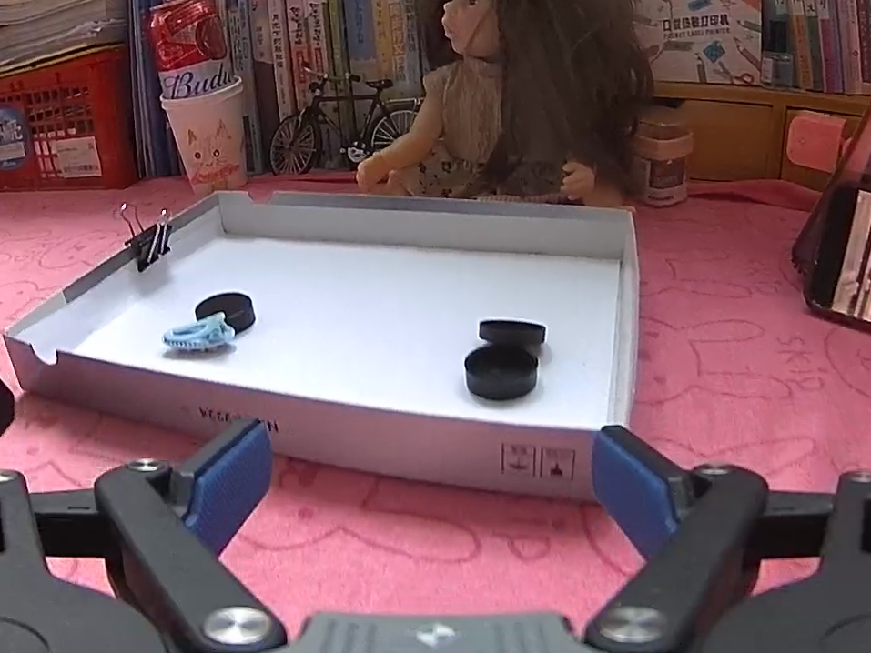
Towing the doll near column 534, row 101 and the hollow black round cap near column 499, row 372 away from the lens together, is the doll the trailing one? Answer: no
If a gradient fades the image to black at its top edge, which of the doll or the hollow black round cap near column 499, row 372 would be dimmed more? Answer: the doll
